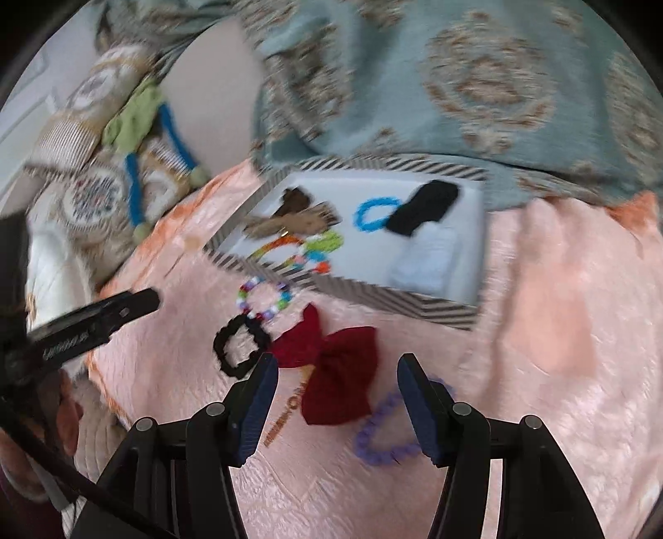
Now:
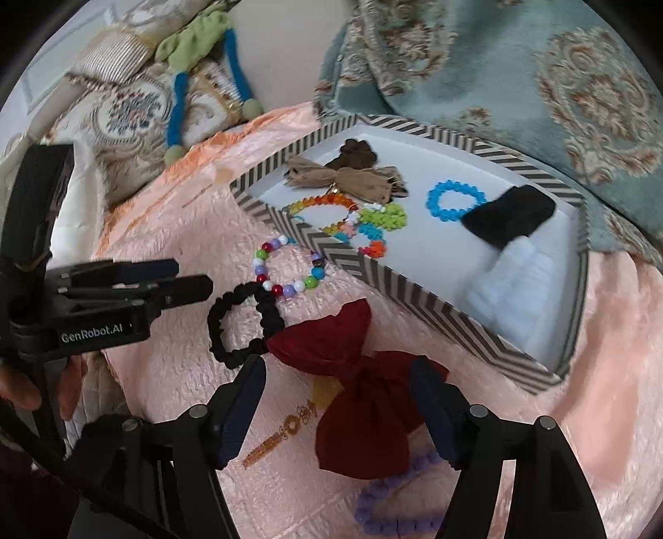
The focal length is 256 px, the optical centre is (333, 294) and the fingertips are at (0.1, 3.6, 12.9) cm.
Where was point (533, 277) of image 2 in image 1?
[437, 247]
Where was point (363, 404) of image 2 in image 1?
[329, 374]
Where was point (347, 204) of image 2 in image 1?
[295, 241]
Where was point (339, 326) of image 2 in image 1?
[303, 326]
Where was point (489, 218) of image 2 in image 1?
[404, 217]
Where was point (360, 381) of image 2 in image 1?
[324, 359]
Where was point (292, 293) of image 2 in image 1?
[271, 315]
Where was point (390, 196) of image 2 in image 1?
[327, 226]
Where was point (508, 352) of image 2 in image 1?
[428, 302]
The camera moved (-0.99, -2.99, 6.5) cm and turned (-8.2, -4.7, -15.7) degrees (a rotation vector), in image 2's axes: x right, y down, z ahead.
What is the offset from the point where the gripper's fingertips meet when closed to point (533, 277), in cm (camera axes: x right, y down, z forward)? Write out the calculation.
Same point in image 1: (437, 247)
Lens distortion: too large to triangulate
Estimated depth ≈ 12.5 cm
Right of the camera ≈ 12.6 cm
Down from the camera ≈ -1.1 cm
From the fingertips = (right, down, depth) − fingertips = (12.6, -1.1, 12.5) − (0.1, 3.6, 12.9) = (12.5, -4.7, -0.4) cm
Would closing now pinch that exact spot? no
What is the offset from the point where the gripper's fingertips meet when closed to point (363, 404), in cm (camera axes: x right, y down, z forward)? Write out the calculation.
Same point in image 1: (329, 374)
Lens distortion: too large to triangulate
Estimated depth ≈ 12.4 cm
Right of the camera ≈ 1.5 cm
Down from the camera ≈ 5.8 cm
From the fingertips = (right, down, depth) − fingertips = (1.5, 5.8, 12.4) − (0.1, 3.6, 12.9) = (1.4, 2.2, -0.5) cm
Would closing now pinch that exact spot? no
